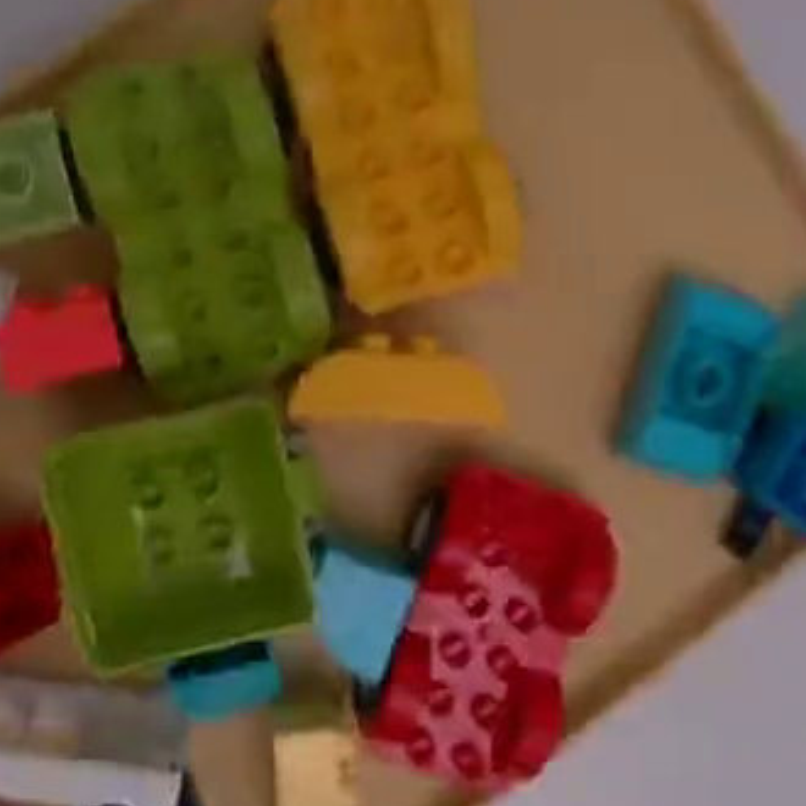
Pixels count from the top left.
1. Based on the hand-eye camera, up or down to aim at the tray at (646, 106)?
up
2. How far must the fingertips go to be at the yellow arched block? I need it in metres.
0.182 m
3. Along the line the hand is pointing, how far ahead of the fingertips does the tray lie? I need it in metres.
0.250 m
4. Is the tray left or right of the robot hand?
right
